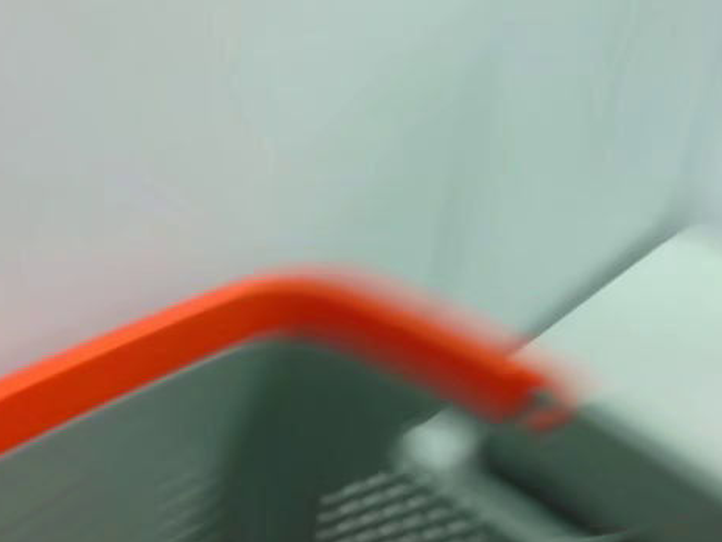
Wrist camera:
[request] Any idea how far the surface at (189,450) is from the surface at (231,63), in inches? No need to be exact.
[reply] I'd say 6 in.
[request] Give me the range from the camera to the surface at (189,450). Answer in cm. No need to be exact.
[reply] Around 38 cm.
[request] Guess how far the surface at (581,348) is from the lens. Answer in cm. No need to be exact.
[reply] The camera is 68 cm from the surface at (581,348).
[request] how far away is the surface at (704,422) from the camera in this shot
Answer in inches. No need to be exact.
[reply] Depth: 24 in.
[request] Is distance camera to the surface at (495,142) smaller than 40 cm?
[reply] No.
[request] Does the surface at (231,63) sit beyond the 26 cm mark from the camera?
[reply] Yes.
